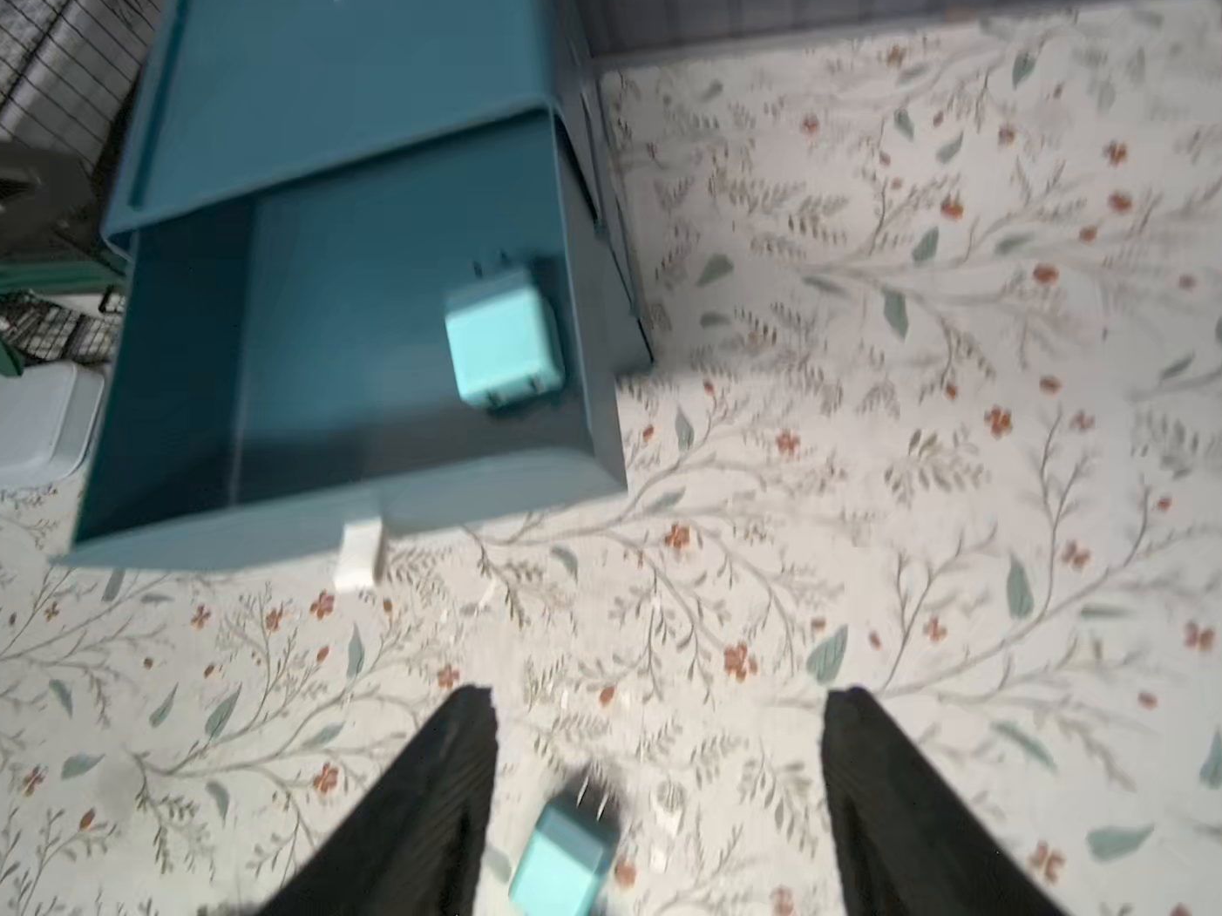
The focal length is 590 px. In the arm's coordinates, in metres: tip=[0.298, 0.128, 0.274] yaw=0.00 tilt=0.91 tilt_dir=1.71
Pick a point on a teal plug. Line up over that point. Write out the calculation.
Teal plug: pixel (560, 874)
Where the gripper would land: (754, 688)
Offset right in the picture ≈ -0.099 m
Offset up in the picture ≈ -0.079 m
Picture right, in the arm's axes = (cos(yaw), sin(yaw)) = (cos(0.00), sin(0.00)) = (1.000, 0.000)
Picture up, in the arm's axes = (-sin(yaw), cos(yaw)) = (0.000, 1.000)
Move = offset right × picture right + offset up × picture up = -0.099 × (1.000, 0.000) + (-0.079) × (0.000, 1.000) = (-0.099, -0.079) m
Goal = tip + move = (0.298, 0.128) + (-0.099, -0.079) = (0.199, 0.049) m
Length of the move = √((-0.099)² + (-0.079)²) = 0.127 m
Lined up already (within 0.02 m)? 0.127 ≥ 0.02, so no
